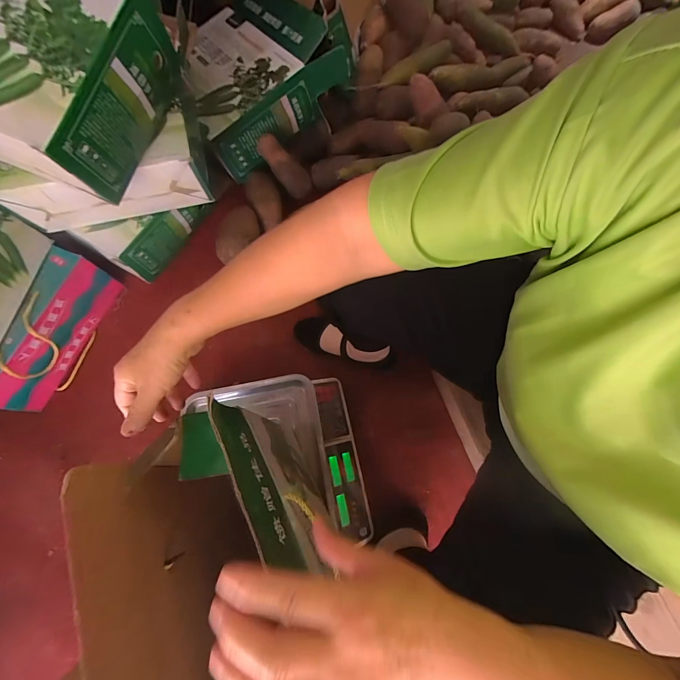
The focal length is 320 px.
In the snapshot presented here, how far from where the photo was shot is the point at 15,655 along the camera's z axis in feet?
2.004

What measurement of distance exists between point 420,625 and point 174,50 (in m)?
0.766

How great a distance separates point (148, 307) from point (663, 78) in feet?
3.068

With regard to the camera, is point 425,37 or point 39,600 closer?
point 39,600

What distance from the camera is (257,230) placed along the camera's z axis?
78.6 cm

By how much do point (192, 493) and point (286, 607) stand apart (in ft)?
0.827

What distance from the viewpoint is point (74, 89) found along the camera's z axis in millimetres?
410

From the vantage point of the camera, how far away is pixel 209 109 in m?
0.738

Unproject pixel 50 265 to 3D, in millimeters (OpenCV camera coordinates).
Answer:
(-600, -154, 669)

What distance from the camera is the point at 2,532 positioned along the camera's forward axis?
26.51 inches

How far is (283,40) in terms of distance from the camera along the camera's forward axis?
29.89 inches

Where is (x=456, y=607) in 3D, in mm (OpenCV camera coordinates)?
(77, 175, 211)

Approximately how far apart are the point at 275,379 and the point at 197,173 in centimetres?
41.6

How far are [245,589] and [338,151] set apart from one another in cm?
94.6

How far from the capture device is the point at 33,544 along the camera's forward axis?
66.5 cm

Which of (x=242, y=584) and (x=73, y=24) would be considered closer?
(x=242, y=584)

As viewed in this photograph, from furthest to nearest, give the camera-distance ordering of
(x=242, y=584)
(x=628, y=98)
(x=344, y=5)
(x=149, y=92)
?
(x=344, y=5)
(x=149, y=92)
(x=242, y=584)
(x=628, y=98)

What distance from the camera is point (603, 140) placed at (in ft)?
0.498

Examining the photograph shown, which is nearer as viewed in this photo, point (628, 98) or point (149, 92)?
point (628, 98)

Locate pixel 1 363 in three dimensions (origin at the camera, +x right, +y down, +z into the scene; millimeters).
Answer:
(-646, 45, 617)

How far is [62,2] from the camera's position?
412 millimetres

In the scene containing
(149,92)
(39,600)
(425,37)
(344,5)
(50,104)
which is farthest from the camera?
(344,5)

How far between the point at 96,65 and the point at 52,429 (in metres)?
0.722
